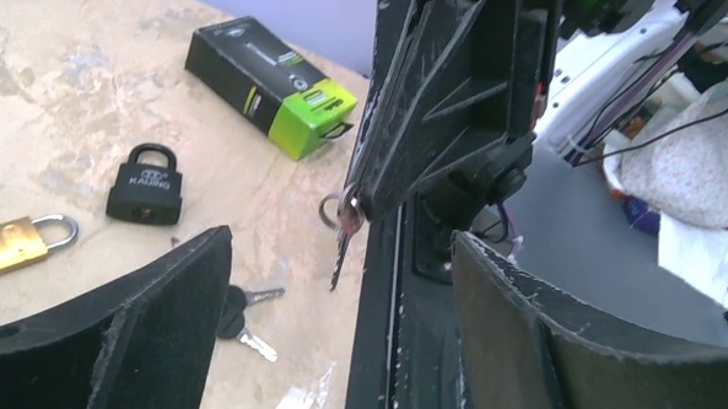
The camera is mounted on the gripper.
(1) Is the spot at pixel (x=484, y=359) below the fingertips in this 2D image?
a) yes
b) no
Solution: a
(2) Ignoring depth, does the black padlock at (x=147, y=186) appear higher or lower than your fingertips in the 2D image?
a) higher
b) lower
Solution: a
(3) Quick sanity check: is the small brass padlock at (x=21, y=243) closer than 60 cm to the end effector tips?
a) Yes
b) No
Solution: a
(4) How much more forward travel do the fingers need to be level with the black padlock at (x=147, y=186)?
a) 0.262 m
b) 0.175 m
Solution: b
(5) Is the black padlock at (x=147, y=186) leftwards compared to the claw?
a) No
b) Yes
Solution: b
